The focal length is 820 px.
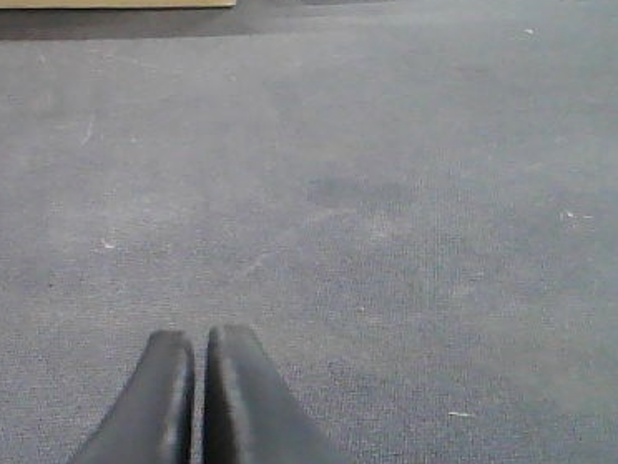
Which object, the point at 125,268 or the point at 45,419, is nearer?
the point at 45,419

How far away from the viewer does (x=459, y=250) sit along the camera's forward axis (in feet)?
1.56

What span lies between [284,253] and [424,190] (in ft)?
0.40

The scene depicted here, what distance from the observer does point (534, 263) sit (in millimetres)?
468

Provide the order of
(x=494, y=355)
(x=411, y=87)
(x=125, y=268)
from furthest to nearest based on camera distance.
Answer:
(x=411, y=87)
(x=125, y=268)
(x=494, y=355)

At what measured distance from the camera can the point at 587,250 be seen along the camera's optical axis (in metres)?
0.48

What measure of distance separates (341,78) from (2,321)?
42.9 centimetres

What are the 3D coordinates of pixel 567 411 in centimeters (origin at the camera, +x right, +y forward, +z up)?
(10.6, 36.5, -7.4)

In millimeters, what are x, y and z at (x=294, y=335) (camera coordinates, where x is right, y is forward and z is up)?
(-7, 399, -49)

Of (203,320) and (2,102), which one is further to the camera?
(2,102)

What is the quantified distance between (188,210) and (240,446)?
1.381ft

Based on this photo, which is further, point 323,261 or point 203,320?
point 323,261

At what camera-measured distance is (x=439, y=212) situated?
51.5 cm

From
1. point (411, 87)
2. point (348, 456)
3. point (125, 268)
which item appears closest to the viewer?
point (348, 456)

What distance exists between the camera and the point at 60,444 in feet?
1.07

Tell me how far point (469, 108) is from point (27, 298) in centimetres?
40.1

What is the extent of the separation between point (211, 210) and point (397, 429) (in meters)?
0.21

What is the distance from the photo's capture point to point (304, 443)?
0.09m

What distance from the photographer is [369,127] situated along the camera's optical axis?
2.091ft

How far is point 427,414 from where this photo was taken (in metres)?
0.36

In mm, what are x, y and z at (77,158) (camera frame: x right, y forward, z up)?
(-168, 582, 53)

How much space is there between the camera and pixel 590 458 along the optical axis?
34.3 centimetres

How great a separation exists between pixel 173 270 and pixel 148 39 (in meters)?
0.34
